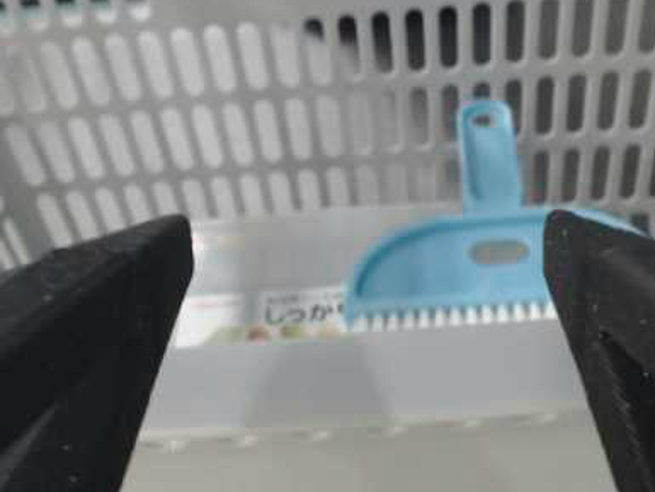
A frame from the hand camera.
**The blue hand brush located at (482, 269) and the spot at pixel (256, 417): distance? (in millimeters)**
About 218 millimetres, straight-line.

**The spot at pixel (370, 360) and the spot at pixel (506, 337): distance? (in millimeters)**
About 26 millimetres, straight-line.

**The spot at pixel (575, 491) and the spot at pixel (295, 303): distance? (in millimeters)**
About 249 millimetres, straight-line.

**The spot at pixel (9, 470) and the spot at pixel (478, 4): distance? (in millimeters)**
About 384 millimetres, straight-line.

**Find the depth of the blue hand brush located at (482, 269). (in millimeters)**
Approximately 411 millimetres.

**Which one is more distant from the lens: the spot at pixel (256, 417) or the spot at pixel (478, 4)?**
The spot at pixel (478, 4) is more distant.

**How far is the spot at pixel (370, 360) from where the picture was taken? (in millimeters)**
Its depth is about 209 millimetres.

